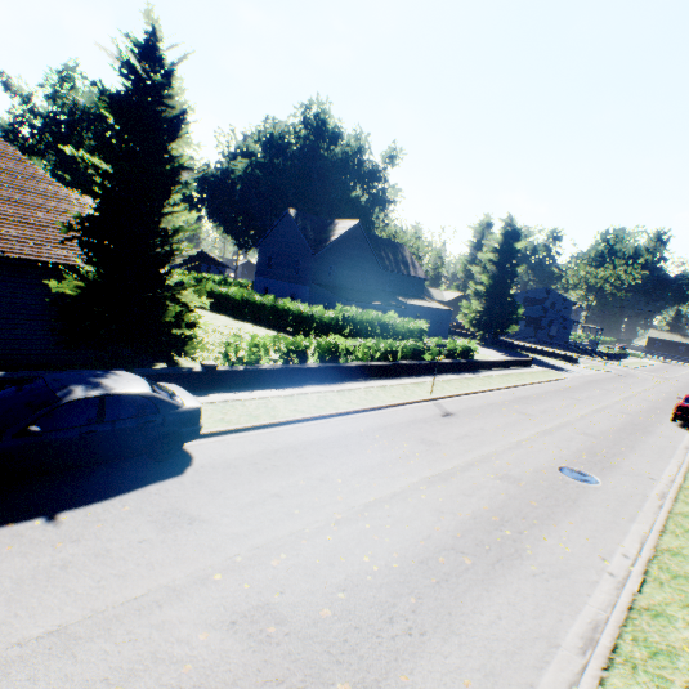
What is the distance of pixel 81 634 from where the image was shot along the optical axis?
186 inches

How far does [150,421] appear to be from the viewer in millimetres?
8518

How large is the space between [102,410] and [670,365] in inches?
3619

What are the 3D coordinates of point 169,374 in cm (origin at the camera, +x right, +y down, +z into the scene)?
(-550, 95, 1320)

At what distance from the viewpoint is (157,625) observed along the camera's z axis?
4976mm

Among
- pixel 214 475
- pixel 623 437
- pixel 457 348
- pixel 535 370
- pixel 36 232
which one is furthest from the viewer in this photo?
pixel 535 370

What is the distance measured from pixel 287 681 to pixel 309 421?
28.1 ft

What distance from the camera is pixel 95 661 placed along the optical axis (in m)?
4.43

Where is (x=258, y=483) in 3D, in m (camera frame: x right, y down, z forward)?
(-1.79, 2.93, 8.66)

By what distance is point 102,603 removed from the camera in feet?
17.0

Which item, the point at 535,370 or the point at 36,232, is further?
the point at 535,370

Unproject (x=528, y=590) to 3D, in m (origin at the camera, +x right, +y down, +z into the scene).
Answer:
(3.04, 4.05, 6.60)

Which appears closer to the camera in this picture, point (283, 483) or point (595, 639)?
point (595, 639)

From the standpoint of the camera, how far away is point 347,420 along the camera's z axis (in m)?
13.7

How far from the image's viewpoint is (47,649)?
4.49 meters

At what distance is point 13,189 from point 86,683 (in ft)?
53.1

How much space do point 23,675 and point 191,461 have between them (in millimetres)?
5042

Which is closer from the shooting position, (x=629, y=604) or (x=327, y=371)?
(x=629, y=604)

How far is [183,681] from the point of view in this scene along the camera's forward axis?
4.34 m

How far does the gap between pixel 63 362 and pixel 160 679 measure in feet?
43.7

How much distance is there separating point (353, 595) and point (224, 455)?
4942 mm

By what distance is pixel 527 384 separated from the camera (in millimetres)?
26346

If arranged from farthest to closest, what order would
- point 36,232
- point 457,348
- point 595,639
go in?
point 457,348, point 36,232, point 595,639
